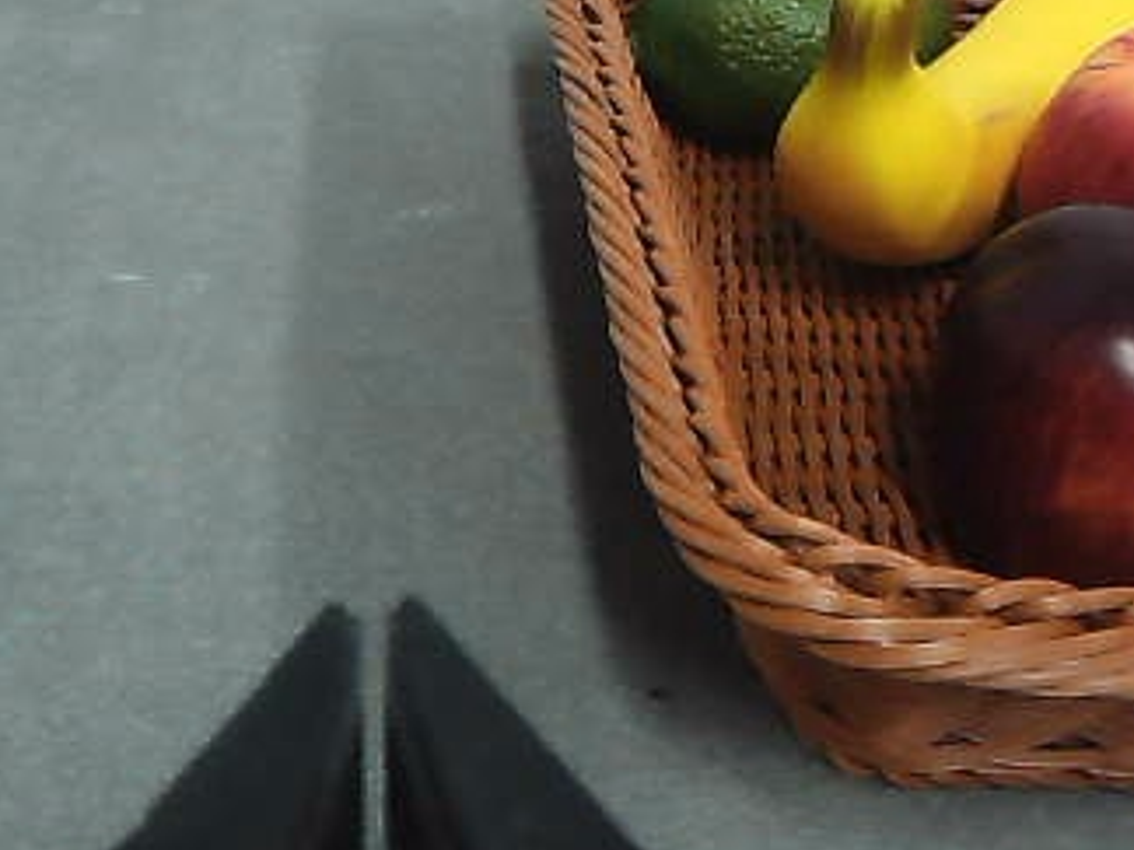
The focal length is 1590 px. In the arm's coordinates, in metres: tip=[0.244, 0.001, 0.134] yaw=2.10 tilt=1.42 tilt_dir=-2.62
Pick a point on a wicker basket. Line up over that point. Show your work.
Wicker basket: pixel (876, 638)
Going straight down, the gripper lands: below the image
Error right in the image: about 0.067 m
Error up in the image: about 0.066 m
Image right, in the arm's axes = (cos(yaw), sin(yaw)) = (cos(2.10), sin(2.10)) = (-0.505, 0.863)
Image up, in the arm's axes = (-sin(yaw), cos(yaw)) = (-0.863, -0.505)
Move = error right * image right + error up * image up = 0.067 * (-0.505, 0.863) + 0.066 * (-0.863, -0.505) = (-0.091, 0.024) m
Target = tip + move = (0.244, 0.001) + (-0.091, 0.024) = (0.153, 0.025) m
Distance to move = sqrt((-0.091)^2 + 0.024^2) = 0.094 m
Already lined up (within 0.02 m)? 0.094 >= 0.02, so no
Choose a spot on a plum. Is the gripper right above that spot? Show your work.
Plum: pixel (1107, 393)
Going straight down, the gripper lands: below the image
Error right in the image: about 0.118 m
Error up in the image: about 0.120 m
Image right, in the arm's axes = (cos(yaw), sin(yaw)) = (cos(2.10), sin(2.10)) = (-0.505, 0.863)
Image up, in the arm's axes = (-sin(yaw), cos(yaw)) = (-0.863, -0.505)
Move = error right * image right + error up * image up = 0.118 * (-0.505, 0.863) + 0.120 * (-0.863, -0.505) = (-0.163, 0.041) m
Target = tip + move = (0.244, 0.001) + (-0.163, 0.041) = (0.081, 0.042) m
Distance to move = sqrt((-0.163)^2 + 0.041^2) = 0.168 m
Lined up (within 0.02 m)? 0.168 >= 0.02, so no
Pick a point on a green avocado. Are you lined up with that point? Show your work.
Green avocado: pixel (750, 26)
Going straight down, the gripper lands: below the image
Error right in the image: about 0.092 m
Error up in the image: about 0.281 m
Image right, in the arm's axes = (cos(yaw), sin(yaw)) = (cos(2.10), sin(2.10)) = (-0.505, 0.863)
Image up, in the arm's axes = (-sin(yaw), cos(yaw)) = (-0.863, -0.505)
Move = error right * image right + error up * image up = 0.092 * (-0.505, 0.863) + 0.281 * (-0.863, -0.505) = (-0.289, -0.063) m
Target = tip + move = (0.244, 0.001) + (-0.289, -0.063) = (-0.045, -0.062) m
Distance to move = sqrt((-0.289)^2 + (-0.063)^2) = 0.296 m
Lined up (within 0.02 m)? 0.296 >= 0.02, so no
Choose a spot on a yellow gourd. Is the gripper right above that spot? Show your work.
Yellow gourd: pixel (890, 124)
Going straight down, the gripper lands: below the image
Error right in the image: about 0.102 m
Error up in the image: about 0.196 m
Image right, in the arm's axes = (cos(yaw), sin(yaw)) = (cos(2.10), sin(2.10)) = (-0.505, 0.863)
Image up, in the arm's axes = (-sin(yaw), cos(yaw)) = (-0.863, -0.505)
Move = error right * image right + error up * image up = 0.102 * (-0.505, 0.863) + 0.196 * (-0.863, -0.505) = (-0.221, -0.011) m
Target = tip + move = (0.244, 0.001) + (-0.221, -0.011) = (0.023, -0.010) m
Distance to move = sqrt((-0.221)^2 + (-0.011)^2) = 0.221 m
Lined up (within 0.02 m)? 0.221 >= 0.02, so no
